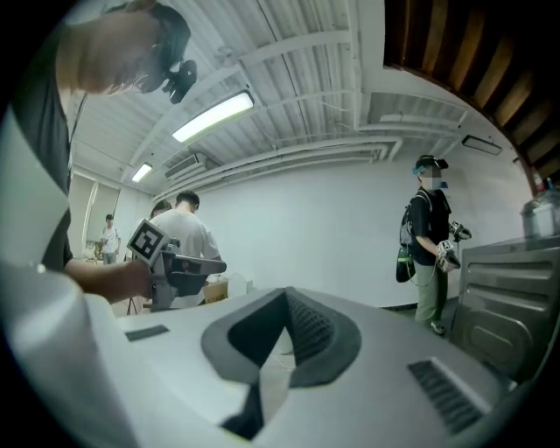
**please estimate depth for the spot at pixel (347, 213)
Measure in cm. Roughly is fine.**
~173 centimeters

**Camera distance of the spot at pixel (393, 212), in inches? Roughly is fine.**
~60 inches

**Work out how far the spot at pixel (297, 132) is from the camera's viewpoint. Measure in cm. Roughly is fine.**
~179 centimeters

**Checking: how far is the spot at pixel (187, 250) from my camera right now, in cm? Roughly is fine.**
~73 centimeters

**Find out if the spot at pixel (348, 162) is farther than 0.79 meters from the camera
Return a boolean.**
true

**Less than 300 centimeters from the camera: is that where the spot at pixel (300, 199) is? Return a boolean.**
true

